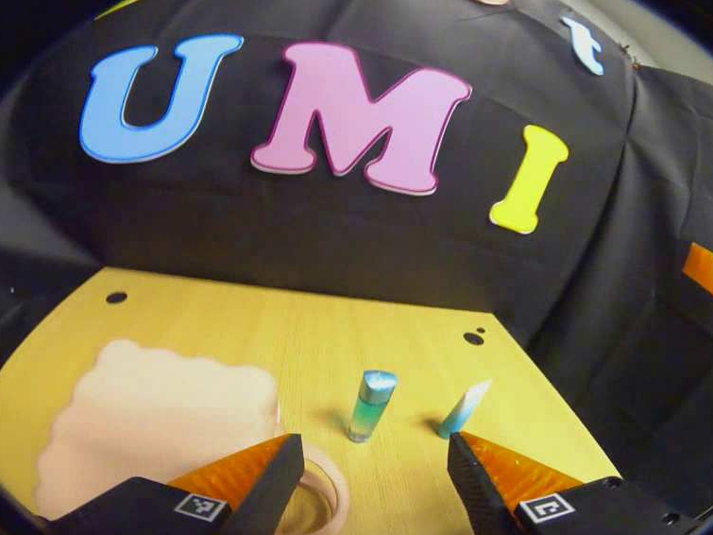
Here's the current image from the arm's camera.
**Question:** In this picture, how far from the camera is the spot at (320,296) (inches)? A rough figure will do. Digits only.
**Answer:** 29

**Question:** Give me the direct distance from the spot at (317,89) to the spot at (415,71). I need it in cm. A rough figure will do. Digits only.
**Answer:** 18

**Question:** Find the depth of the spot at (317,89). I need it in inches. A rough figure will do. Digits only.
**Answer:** 18

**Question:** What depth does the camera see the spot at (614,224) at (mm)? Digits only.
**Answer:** 685

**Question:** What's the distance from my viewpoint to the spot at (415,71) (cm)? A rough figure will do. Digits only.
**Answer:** 45

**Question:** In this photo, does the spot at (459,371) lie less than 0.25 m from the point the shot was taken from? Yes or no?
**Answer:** No.

